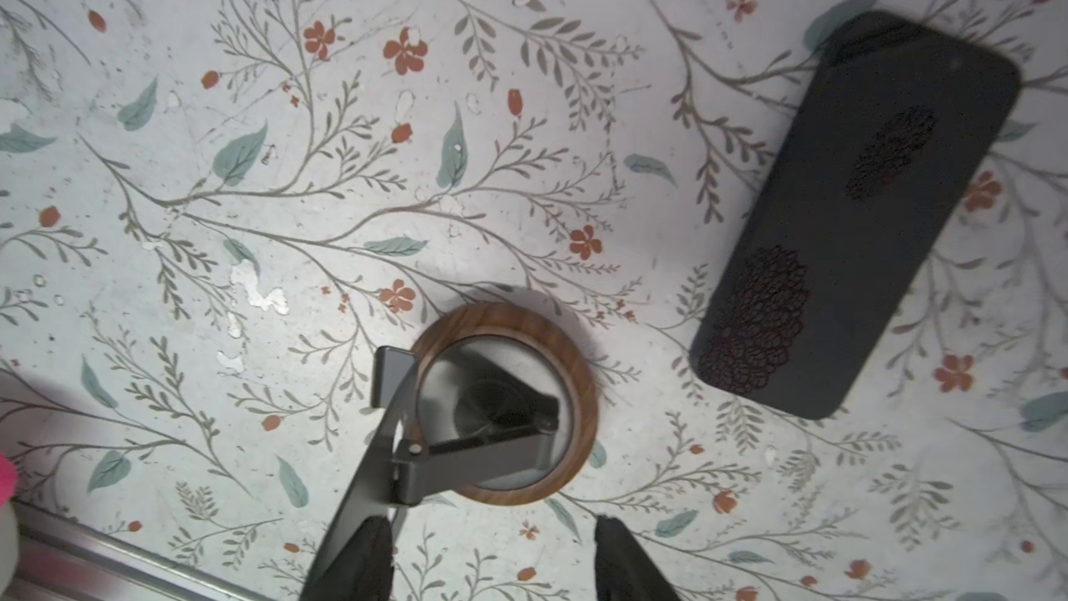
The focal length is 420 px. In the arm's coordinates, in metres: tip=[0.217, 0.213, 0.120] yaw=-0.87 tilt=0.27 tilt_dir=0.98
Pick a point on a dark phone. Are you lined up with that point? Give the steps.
Dark phone: at (908, 101)
Going straight down, the gripper lands at: (504, 389)
Gap right in the image ≈ 0.153 m
Gap up in the image ≈ 0.107 m
Image right, in the arm's axes = (cos(yaw), sin(yaw)) = (cos(-0.87), sin(-0.87)) = (0.645, -0.764)
Image up, in the arm's axes = (-sin(yaw), cos(yaw)) = (0.764, 0.645)
Move = gap right · image right + gap up · image up = 0.153 · (0.645, -0.764) + 0.107 · (0.764, 0.645) = (0.180, -0.048) m
Target = tip + move = (0.217, 0.213) + (0.180, -0.048) = (0.397, 0.165) m
Length of the move = √(0.180² + (-0.048)²) = 0.186 m
Lined up (within 0.02 m)? 0.186 ≥ 0.02, so no
